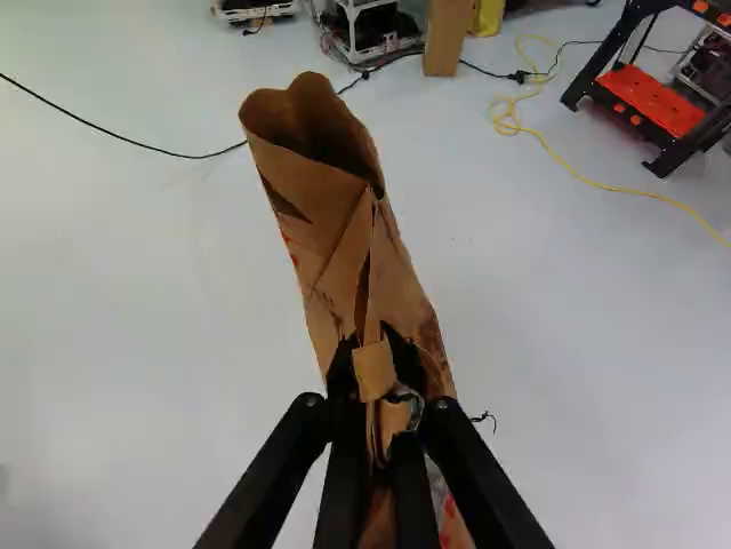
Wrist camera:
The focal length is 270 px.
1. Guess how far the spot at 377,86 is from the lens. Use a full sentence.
From where the picture was taken, the spot at 377,86 is about 161 cm away.
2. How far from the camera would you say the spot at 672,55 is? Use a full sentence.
Measured from the camera, the spot at 672,55 is 191 cm away.
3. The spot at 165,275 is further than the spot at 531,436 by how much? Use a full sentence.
Along the depth axis, the spot at 165,275 lies beyond the spot at 531,436 by 22 cm.
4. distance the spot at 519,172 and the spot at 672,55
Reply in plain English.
Straight-line distance, the spot at 519,172 to the spot at 672,55: 203 cm.
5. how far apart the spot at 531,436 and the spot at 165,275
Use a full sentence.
Measured in 3D, the distance from the spot at 531,436 to the spot at 165,275 is 145 cm.
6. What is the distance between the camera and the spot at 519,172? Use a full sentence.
From the viewpoint of this photo, the spot at 519,172 is 134 cm away.
